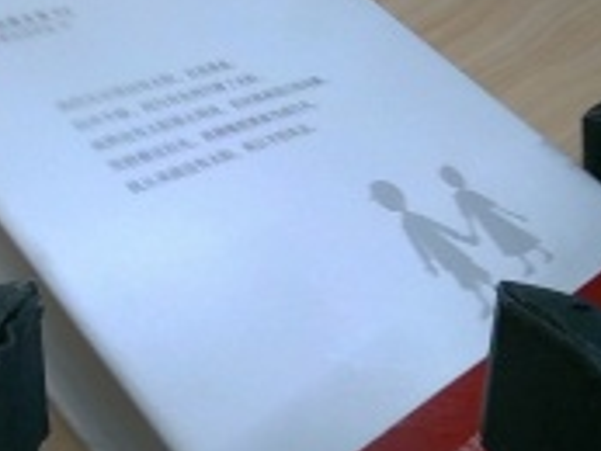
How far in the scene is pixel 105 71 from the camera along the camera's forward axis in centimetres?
17.0

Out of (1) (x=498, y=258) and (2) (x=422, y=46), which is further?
(2) (x=422, y=46)

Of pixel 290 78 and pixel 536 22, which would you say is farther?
pixel 536 22

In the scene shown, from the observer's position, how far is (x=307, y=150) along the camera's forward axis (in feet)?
0.57

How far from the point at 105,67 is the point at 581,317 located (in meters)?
0.12

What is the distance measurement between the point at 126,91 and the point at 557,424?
11.9cm

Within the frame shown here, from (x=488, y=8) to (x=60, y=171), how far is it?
27.3cm

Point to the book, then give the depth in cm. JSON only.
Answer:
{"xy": [237, 202], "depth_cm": 15.5}

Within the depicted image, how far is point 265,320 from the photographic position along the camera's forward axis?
0.447ft

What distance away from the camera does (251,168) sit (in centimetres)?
16.4

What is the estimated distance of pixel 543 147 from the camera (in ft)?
0.68

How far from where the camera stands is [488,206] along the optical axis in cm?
18.2

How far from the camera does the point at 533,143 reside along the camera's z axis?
207 millimetres

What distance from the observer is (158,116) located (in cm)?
16.5

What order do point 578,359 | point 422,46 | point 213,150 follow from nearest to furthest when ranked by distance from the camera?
point 578,359
point 213,150
point 422,46

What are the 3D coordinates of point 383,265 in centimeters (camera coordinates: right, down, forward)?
(1.6, 0.8, 15.6)

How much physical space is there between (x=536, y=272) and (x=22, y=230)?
0.355 ft

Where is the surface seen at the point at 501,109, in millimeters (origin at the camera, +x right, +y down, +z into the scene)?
(53, -31, 215)
